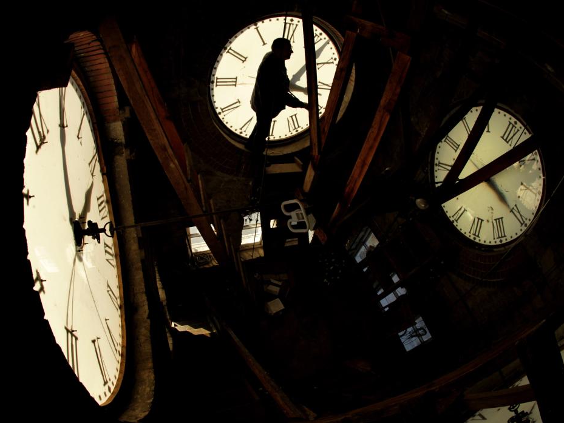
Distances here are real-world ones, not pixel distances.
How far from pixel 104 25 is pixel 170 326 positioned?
232 centimetres

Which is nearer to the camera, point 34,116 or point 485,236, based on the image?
point 34,116

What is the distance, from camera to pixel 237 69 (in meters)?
4.46

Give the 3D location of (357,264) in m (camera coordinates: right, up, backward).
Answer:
(1.04, -0.73, -5.53)

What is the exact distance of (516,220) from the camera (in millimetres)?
3418

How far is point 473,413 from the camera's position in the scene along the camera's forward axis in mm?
2387

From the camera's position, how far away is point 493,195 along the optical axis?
3.56m

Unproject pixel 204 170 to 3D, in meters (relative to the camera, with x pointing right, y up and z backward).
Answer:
(-0.97, 0.51, -4.97)

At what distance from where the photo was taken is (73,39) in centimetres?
259

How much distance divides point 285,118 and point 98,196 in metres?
2.84

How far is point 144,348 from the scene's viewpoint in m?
2.78

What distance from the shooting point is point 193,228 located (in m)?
6.08

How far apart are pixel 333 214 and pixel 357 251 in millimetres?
2024

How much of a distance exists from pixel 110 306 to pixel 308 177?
8.04 ft

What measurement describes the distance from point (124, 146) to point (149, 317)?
1241 millimetres

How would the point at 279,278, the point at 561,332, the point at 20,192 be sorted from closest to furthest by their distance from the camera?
the point at 20,192 → the point at 561,332 → the point at 279,278

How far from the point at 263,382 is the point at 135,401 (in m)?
0.88

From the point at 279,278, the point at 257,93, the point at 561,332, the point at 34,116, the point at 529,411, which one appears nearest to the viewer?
the point at 34,116

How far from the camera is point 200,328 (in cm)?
589

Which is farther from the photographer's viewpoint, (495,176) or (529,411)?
(495,176)

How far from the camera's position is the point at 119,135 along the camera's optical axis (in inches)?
113

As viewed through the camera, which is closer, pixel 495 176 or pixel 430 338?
pixel 495 176

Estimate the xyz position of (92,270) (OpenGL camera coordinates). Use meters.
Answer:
(-1.02, -0.32, -2.16)
